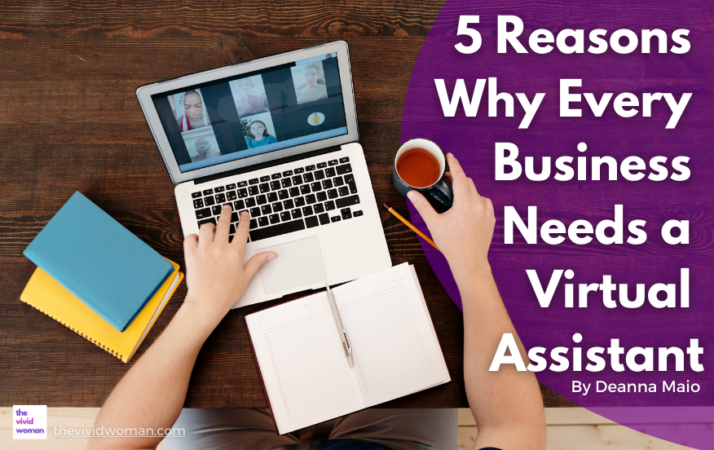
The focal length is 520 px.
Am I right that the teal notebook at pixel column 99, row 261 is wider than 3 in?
Yes.
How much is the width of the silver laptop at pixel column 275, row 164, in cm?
33.9 cm.
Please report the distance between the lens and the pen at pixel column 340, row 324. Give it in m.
0.809 m.
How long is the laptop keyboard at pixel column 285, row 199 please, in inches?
10.2 in.
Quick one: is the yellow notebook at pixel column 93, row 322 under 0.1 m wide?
No.
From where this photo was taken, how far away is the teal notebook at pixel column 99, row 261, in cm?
79.5 cm.
